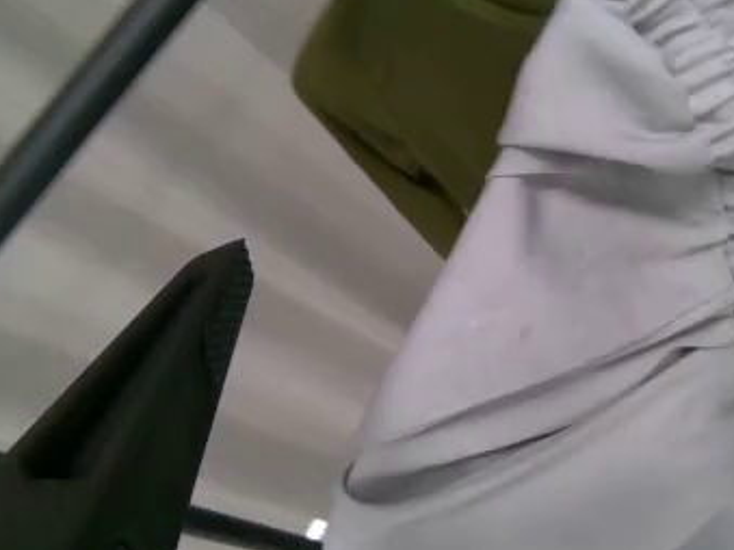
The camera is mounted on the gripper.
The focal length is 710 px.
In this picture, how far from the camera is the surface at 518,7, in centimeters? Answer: approx. 48.4 centimeters
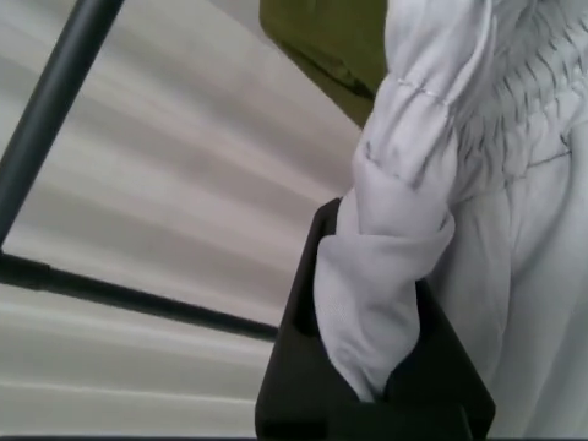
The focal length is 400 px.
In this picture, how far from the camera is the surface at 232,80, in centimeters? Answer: approx. 91.6 centimeters
